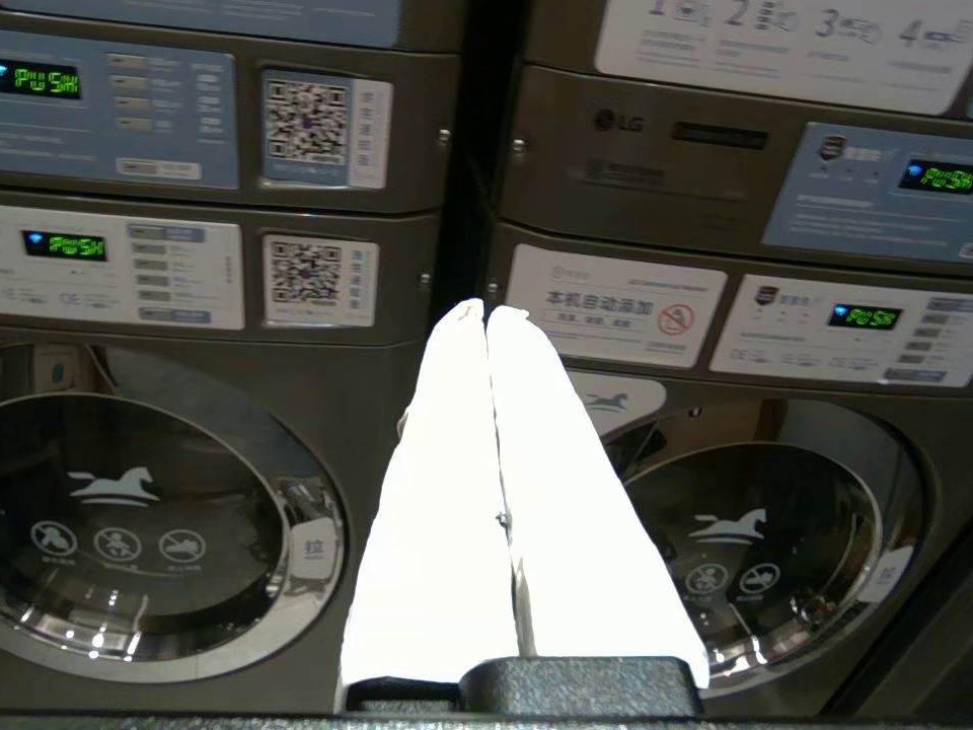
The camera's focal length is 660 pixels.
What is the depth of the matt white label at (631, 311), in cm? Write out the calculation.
Actual size ≈ 19.5 cm
Edges: (507, 294), (709, 322)
Apparent size = √((709 - 507)² + (322 - 294)²) = 204 px
Distance from the camera = focal length · actual size / apparent size = 660 · 19.5 / 204 = 63.1 cm
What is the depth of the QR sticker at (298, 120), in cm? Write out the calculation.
Actual size ≈ 6.6 cm
Edges: (265, 119), (348, 124)
Apparent size = √((348 - 265)² + (124 - 119)²) = 83 px
Distance from the camera = focal length · actual size / apparent size = 660 · 6.6 / 83 = 52.5 cm
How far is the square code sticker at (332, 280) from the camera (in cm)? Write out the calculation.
Actual size ≈ 10.3 cm
Edges: (265, 280), (376, 280)
Apparent size = 376 - 265 = 111 px
Distance from the camera = focal length · actual size / apparent size = 660 · 10.3 / 111 = 61.2 cm
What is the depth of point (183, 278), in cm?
59.7
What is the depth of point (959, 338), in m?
0.648
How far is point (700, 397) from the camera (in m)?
0.679
